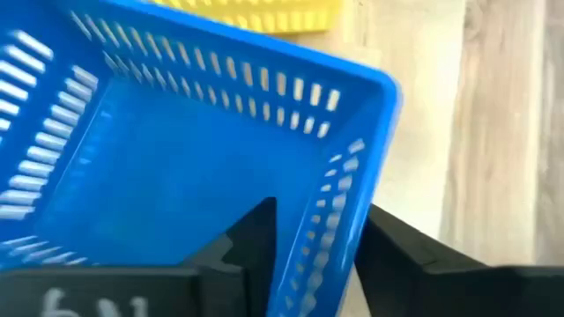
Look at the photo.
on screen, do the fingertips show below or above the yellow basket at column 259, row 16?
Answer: In the image, the fingertips are below the yellow basket at column 259, row 16.
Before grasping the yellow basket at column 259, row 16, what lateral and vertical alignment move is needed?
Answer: Shift it 1.0 inches to the left and 3.0 inches up.
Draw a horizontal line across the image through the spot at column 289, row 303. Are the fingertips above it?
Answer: Yes.
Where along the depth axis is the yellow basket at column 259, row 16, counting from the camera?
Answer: The camera is 6.4 inches from the yellow basket at column 259, row 16.
